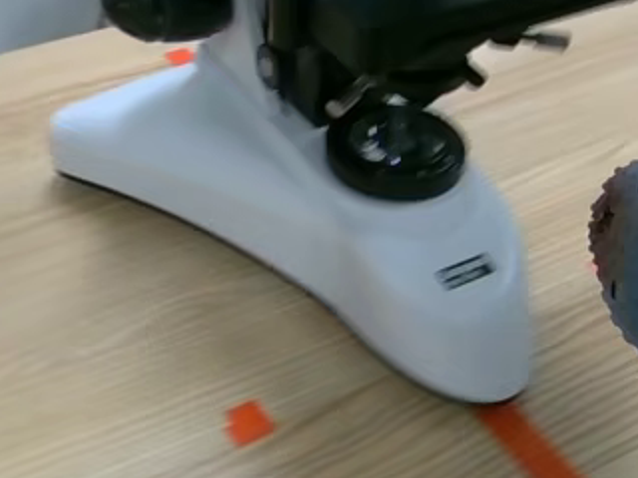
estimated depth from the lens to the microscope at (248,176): 15 in
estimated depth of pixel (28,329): 15 in
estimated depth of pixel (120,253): 16 in
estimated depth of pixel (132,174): 16 in
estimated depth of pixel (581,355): 15 in
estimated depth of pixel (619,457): 14 in
